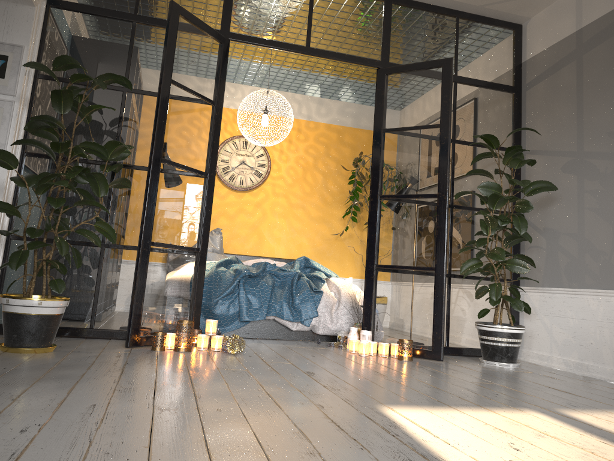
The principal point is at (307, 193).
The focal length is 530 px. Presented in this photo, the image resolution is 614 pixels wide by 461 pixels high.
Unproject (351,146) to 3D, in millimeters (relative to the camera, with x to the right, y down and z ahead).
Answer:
(598, -643, 7201)

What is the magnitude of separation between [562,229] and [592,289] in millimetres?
532

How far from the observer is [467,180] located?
179 inches

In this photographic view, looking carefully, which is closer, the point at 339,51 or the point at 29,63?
the point at 29,63

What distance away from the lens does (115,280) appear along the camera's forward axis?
371 centimetres

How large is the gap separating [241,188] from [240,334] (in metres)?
2.64

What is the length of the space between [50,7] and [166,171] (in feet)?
5.08

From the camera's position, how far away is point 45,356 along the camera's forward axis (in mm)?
2780

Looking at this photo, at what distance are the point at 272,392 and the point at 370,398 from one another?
44cm

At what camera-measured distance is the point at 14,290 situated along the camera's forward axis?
139 inches

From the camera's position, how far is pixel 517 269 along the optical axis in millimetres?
3806

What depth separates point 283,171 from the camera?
691 cm

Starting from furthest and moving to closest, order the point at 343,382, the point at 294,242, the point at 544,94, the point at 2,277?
the point at 294,242, the point at 544,94, the point at 2,277, the point at 343,382

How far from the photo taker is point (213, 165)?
13.0 feet

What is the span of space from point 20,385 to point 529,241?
339 cm

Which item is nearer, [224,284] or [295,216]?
[224,284]

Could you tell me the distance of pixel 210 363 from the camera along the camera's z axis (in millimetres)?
2980

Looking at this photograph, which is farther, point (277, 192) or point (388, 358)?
point (277, 192)

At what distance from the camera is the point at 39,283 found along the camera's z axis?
3586 millimetres

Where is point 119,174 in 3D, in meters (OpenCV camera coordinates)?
(-1.35, -0.14, 3.82)

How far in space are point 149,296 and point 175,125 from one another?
1.15m

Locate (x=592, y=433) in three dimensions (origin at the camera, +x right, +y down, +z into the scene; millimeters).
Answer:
(1100, 919, 2043)

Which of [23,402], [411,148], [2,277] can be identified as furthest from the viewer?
[411,148]
